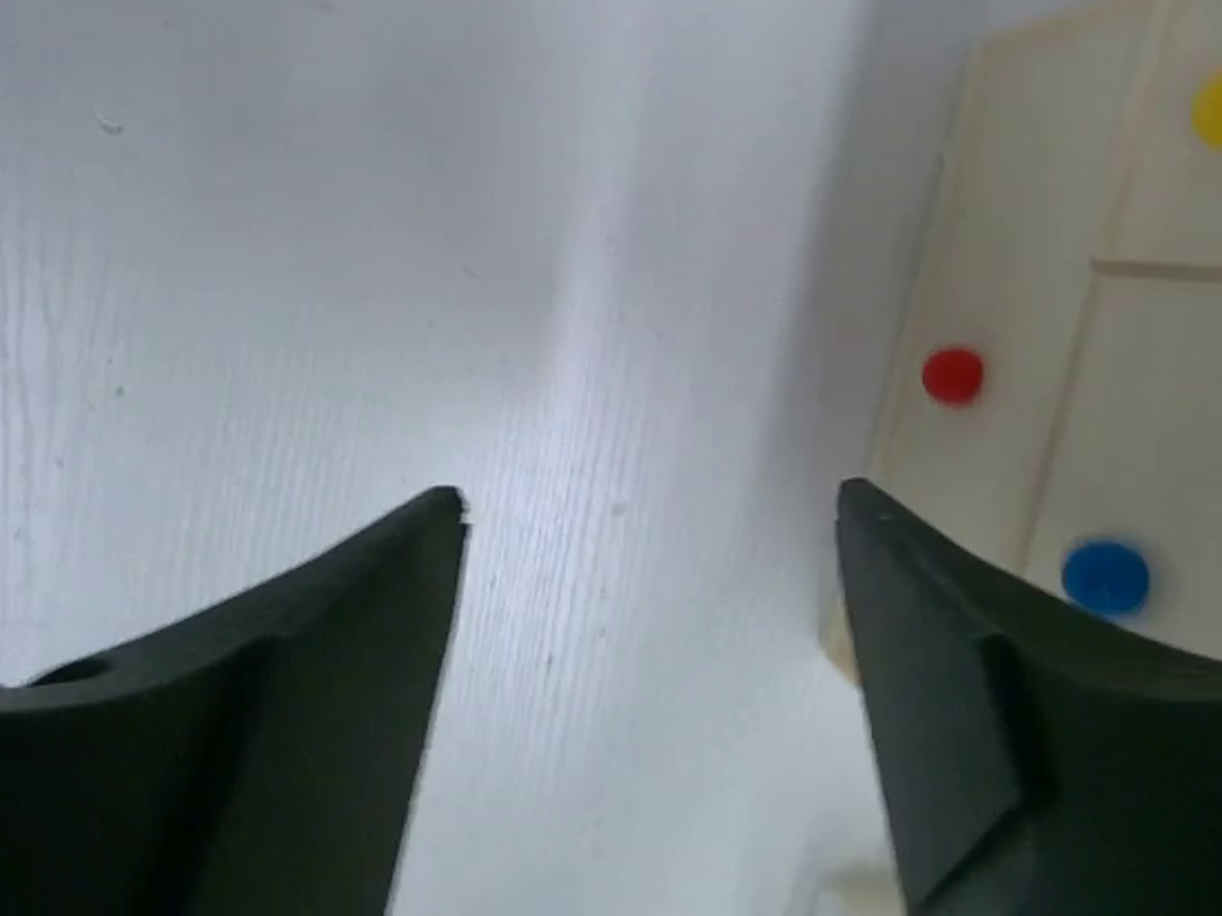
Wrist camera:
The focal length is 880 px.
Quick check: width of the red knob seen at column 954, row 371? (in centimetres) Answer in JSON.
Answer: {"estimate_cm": 1.8}
